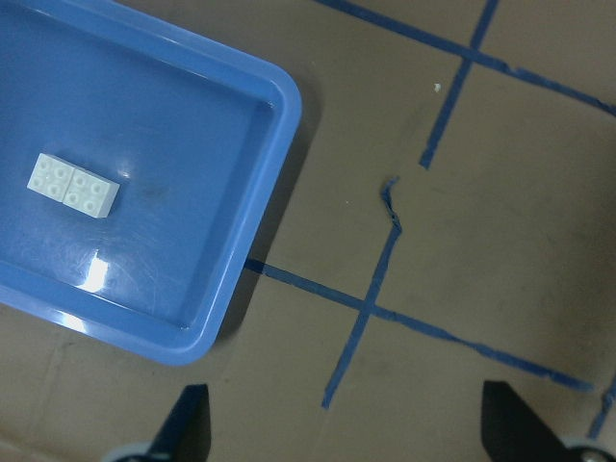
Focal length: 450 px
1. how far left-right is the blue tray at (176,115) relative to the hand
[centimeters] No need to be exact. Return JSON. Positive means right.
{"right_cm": -13}
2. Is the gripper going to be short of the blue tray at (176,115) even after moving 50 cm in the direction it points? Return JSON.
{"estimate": false}
